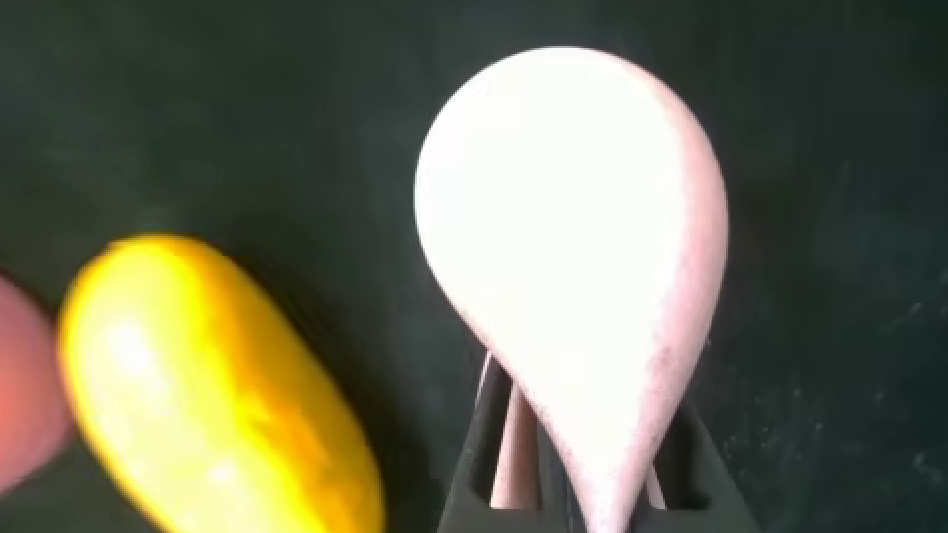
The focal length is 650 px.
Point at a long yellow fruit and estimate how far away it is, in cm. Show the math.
Location: (216, 428)
Opposite edges: (130, 498), (314, 358)
Size in the image = sqrt((314 - 130)^2 + (498 - 358)^2) = 231 px
Actual size: about 6.1 cm
Distance = focal length * actual size / size in the image = 650 * 6.1 / 231 = 17.2 cm
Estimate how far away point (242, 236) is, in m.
0.191
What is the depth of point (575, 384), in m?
0.081
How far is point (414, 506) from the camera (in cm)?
21.4
